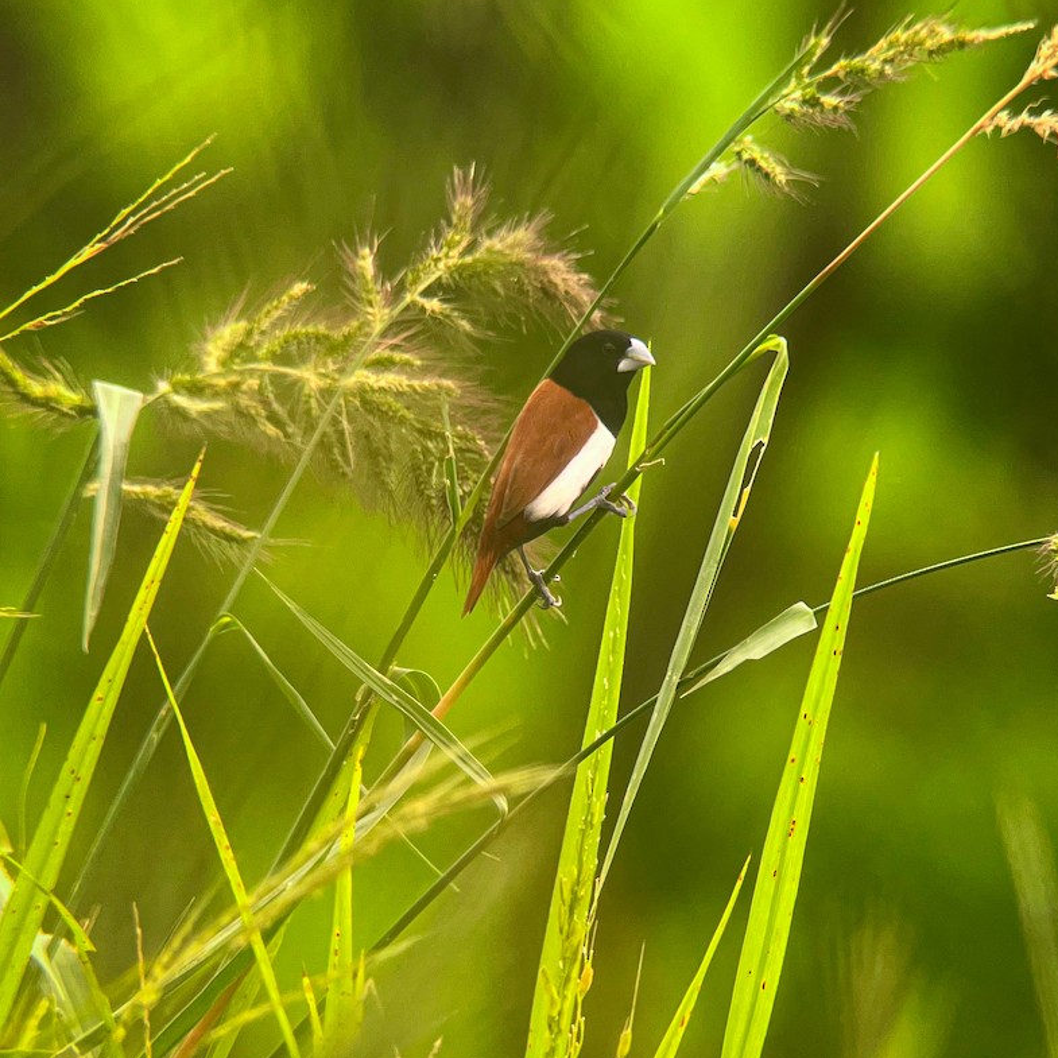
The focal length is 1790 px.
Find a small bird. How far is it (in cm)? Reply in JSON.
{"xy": [559, 450], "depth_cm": 62.3}
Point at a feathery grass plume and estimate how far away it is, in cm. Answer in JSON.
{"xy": [399, 361], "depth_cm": 62.3}
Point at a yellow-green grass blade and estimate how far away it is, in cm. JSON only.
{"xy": [709, 574], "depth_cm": 53.7}
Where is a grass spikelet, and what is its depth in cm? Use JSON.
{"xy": [875, 66], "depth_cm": 56.6}
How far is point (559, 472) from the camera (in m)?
0.62
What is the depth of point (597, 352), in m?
0.66
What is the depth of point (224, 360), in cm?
57.5
